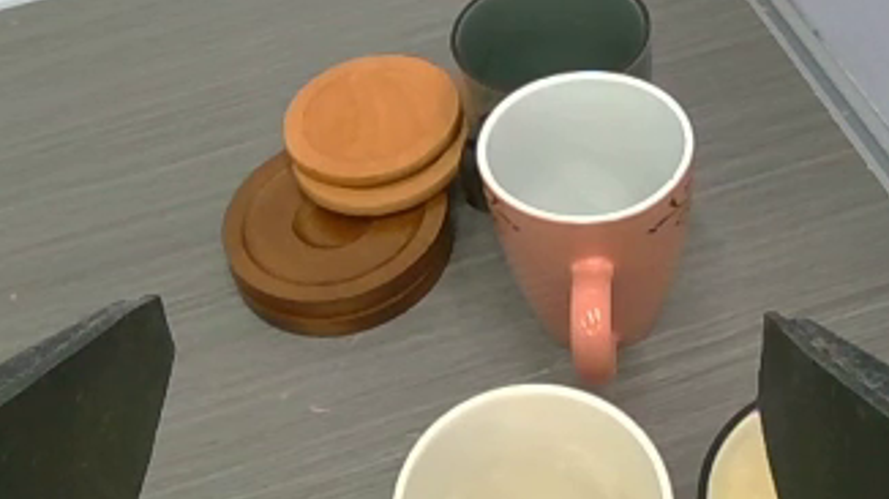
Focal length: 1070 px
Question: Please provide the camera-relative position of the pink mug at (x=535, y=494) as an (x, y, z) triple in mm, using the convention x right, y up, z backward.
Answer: (20, -96, -357)

